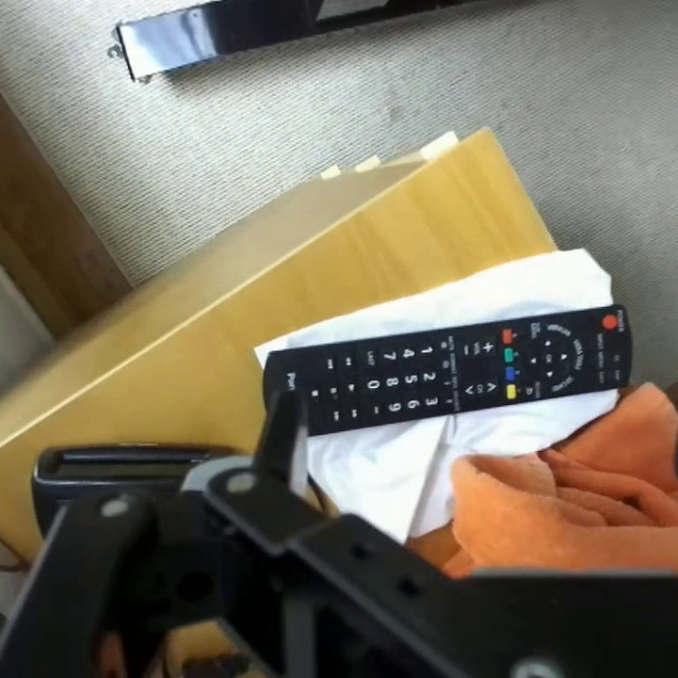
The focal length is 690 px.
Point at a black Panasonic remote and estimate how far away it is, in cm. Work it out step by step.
Pixel: (435, 373)
Edges: (442, 330), (453, 412)
Apparent size = sqrt((453 - 442)^2 + (412 - 330)^2) = 83 px
Physical size ≈ 4.6 cm
Distance = focal length * physical size / apparent size = 690 * 4.6 / 83 = 38.2 cm
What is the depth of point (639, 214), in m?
1.259
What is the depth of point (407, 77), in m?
1.137
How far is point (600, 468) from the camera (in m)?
0.414
